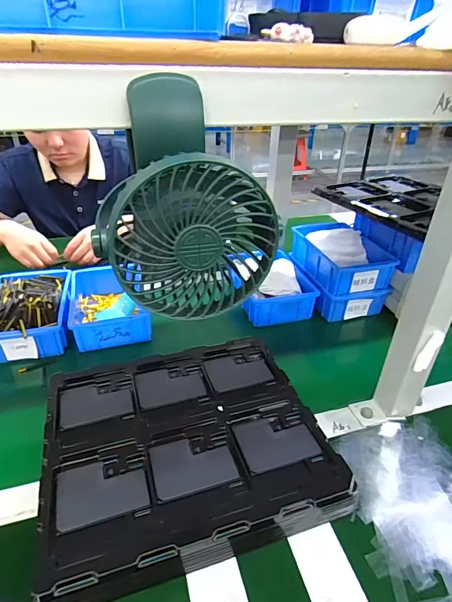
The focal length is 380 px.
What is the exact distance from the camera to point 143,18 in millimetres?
263

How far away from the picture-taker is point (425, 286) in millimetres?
439

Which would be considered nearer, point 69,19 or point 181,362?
point 69,19

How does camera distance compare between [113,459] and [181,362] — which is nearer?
[113,459]

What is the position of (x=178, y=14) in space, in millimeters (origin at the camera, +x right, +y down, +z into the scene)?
(-34, -205, 270)

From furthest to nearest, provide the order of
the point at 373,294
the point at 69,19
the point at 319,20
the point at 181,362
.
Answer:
the point at 373,294 → the point at 181,362 → the point at 319,20 → the point at 69,19

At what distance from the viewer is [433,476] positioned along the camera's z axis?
478 millimetres

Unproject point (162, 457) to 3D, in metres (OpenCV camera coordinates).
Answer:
(-0.073, 0.180, 0.434)

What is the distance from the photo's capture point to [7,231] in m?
0.83

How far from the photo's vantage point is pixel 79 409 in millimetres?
492

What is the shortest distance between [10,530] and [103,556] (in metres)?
0.14

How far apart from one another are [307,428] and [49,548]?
0.30 m

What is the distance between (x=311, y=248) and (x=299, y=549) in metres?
0.54

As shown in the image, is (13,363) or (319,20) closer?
(319,20)

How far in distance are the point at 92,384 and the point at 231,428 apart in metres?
0.21

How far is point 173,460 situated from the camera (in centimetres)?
43.2

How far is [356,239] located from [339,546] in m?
0.59

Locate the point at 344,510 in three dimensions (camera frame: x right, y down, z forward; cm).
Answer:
(13.5, 23.7, 42.9)

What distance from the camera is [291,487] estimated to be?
40.6cm

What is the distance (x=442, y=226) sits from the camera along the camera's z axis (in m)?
0.41

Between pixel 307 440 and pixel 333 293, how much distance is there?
13.18 inches

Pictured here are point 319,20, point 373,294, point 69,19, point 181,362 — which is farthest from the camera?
point 373,294

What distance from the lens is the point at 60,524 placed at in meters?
0.37
